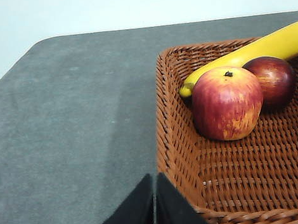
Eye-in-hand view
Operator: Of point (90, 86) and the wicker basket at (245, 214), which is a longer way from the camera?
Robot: Point (90, 86).
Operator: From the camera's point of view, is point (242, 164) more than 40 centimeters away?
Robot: No.
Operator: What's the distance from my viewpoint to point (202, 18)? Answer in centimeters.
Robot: ~67.8 centimeters.
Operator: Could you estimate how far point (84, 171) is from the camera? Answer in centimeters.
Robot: ~29.9 centimeters.
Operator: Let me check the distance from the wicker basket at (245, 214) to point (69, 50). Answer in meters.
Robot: ~0.551 meters.
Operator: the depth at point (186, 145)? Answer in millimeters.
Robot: ~269 millimeters.
